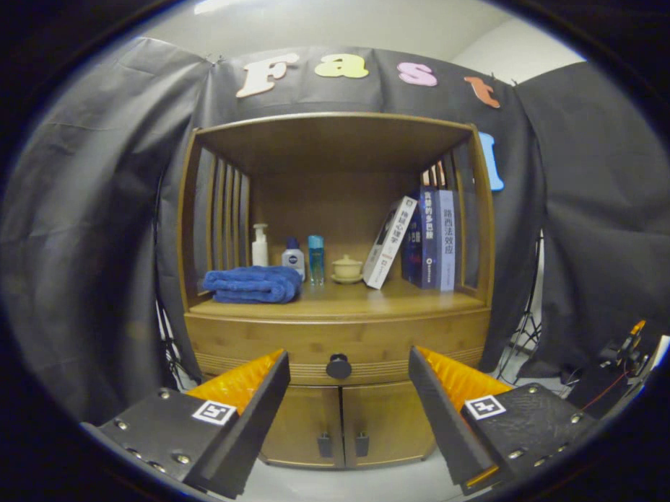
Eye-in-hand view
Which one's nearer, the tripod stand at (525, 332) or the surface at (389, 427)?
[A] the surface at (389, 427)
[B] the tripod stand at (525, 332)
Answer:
[A]
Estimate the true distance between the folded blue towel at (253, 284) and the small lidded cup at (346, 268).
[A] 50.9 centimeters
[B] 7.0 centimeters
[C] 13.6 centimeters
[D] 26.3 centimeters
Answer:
[D]
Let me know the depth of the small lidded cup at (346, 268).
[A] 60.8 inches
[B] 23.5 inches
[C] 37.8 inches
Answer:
[B]
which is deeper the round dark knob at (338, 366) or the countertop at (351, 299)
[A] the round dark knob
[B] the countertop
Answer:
[B]
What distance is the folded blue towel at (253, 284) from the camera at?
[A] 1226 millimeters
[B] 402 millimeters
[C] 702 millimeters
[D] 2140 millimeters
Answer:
[B]
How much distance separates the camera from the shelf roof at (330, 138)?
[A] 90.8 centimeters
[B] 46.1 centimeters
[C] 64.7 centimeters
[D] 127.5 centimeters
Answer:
[B]
